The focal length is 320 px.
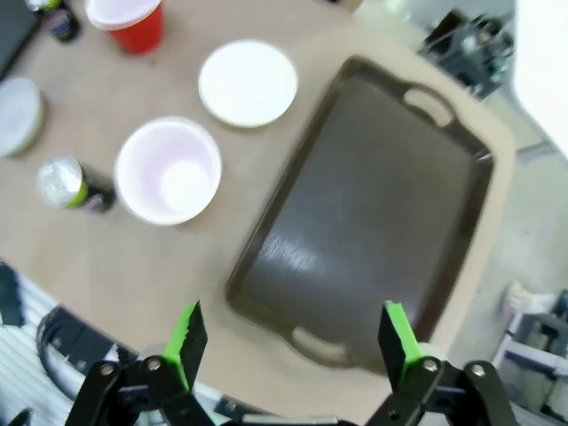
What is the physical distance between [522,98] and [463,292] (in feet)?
1.41

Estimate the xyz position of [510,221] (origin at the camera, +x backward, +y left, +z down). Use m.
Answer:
(-1.530, -1.294, 0.009)

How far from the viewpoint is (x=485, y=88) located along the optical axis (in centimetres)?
119.0

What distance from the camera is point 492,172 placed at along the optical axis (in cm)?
44.7

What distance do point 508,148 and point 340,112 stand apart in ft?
1.10

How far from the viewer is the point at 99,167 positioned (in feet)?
1.21

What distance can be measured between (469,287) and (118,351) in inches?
23.63

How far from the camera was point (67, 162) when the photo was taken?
25.8cm

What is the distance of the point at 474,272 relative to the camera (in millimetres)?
451

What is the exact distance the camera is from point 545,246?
1.59 metres

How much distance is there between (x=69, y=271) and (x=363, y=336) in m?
0.41

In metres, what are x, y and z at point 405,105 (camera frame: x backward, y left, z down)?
(-0.436, -0.179, -0.171)

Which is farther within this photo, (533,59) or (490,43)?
(490,43)

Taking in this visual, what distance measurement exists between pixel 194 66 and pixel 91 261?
11.56 inches

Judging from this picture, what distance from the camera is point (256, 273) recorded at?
39.4 centimetres

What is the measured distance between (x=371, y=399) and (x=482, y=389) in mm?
411

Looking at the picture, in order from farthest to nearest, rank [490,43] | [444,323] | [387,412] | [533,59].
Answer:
1. [490,43]
2. [533,59]
3. [444,323]
4. [387,412]

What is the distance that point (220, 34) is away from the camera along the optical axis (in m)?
0.40

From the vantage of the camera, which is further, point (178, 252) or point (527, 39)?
point (527, 39)

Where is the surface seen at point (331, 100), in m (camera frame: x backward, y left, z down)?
(-0.417, -0.064, -0.163)

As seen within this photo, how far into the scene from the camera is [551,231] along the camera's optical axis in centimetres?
160.3

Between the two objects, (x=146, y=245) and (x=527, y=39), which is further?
(x=527, y=39)

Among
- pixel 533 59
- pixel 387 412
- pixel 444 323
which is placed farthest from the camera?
pixel 533 59
